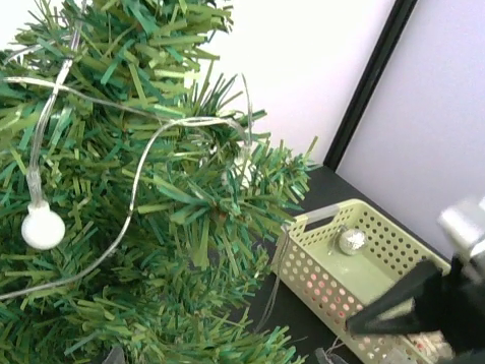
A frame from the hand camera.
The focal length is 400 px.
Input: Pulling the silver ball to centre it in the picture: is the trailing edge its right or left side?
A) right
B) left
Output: A
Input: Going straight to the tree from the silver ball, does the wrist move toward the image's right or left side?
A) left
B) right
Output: A
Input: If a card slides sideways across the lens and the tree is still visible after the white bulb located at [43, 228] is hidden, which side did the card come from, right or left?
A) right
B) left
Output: B
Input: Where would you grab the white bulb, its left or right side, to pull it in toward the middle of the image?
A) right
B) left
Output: A
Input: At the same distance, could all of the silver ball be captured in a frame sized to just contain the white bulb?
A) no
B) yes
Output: A
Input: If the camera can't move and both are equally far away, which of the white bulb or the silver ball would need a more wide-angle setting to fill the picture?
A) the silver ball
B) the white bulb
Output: A
